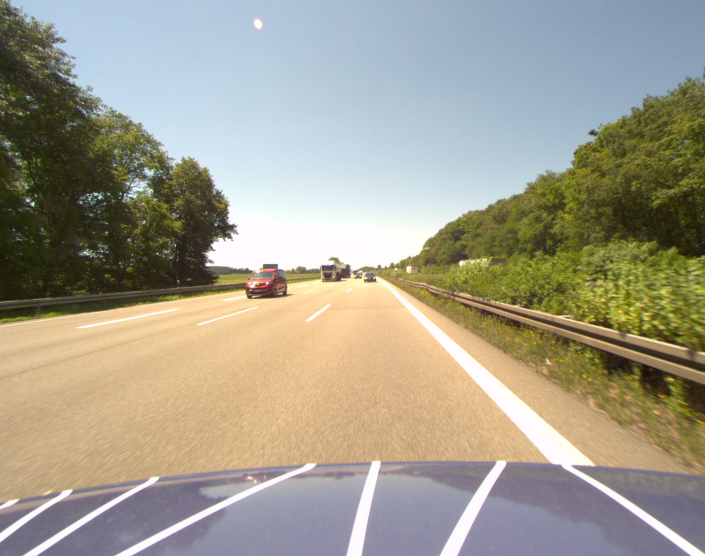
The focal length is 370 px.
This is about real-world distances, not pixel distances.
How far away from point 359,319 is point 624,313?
349 inches

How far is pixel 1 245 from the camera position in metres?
20.3

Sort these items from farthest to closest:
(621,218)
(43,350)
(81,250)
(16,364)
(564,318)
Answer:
(621,218) > (81,250) > (43,350) > (16,364) > (564,318)

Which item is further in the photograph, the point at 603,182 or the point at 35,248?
the point at 603,182

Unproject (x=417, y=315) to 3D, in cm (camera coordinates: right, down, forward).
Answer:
(241, 136, 1314)

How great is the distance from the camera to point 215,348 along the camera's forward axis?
28.5ft

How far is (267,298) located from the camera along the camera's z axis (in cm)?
2544

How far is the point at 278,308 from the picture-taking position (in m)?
17.8

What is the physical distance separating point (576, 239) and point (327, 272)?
41795 mm

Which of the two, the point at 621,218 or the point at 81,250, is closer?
the point at 81,250

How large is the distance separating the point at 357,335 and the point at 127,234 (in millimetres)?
27781

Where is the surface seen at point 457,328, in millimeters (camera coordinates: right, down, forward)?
(2907, 1388, 9885)

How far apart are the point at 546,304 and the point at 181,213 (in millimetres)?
41938

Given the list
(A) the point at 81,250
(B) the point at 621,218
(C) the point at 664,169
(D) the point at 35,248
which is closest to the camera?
(D) the point at 35,248

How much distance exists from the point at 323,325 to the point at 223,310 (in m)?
8.25

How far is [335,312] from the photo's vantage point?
1509cm

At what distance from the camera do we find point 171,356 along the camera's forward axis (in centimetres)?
809

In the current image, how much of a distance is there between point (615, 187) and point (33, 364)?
48230 mm

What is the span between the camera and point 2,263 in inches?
843

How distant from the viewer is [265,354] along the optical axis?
7783mm

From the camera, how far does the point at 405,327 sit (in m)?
10.7

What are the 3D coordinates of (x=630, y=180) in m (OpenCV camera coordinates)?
(29.50, -10.24, 37.03)

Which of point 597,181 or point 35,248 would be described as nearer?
point 35,248
